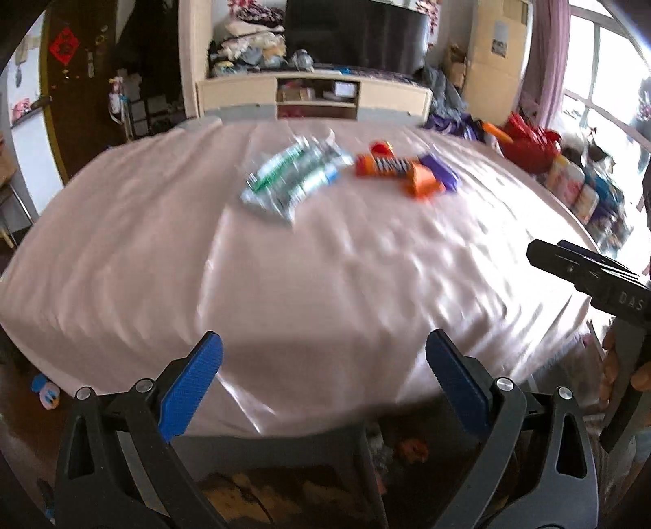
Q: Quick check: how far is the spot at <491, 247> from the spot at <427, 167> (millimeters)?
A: Estimated: 133 millimeters.
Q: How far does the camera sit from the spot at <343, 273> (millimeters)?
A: The camera is 184 millimeters from the spot at <343, 273>.
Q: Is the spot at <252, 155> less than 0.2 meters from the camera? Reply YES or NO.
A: NO
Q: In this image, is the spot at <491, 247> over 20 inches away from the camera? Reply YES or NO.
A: NO
